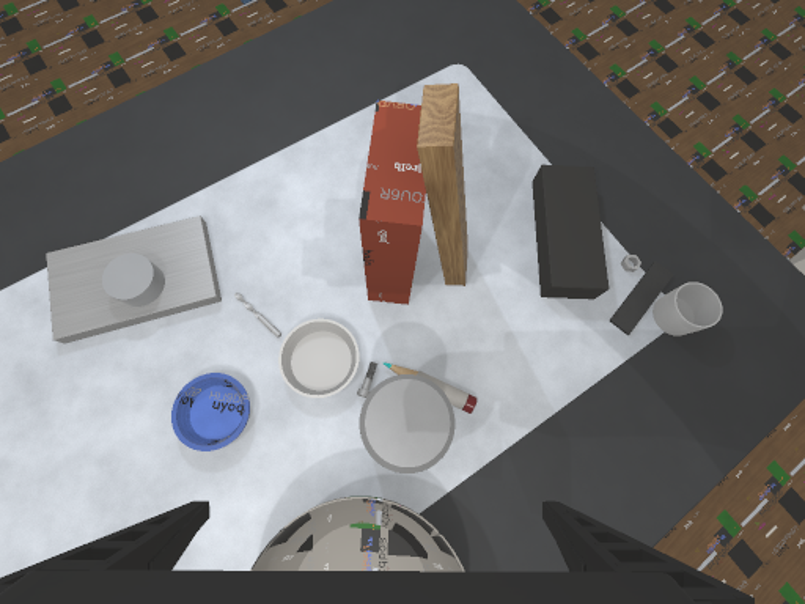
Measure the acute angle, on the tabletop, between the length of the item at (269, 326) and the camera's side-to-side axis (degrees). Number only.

42

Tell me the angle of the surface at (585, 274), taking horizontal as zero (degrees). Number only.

0

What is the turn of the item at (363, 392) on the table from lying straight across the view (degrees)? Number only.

72

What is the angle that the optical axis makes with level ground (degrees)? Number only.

72

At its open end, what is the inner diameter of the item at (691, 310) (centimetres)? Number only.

4

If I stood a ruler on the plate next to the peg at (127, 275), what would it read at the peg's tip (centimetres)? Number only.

2

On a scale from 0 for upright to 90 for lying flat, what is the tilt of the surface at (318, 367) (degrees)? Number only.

90

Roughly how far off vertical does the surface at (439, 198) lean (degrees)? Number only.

0

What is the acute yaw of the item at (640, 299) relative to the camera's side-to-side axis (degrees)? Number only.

48

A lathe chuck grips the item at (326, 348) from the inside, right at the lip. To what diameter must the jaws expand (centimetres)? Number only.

7

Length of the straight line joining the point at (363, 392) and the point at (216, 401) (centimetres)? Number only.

14

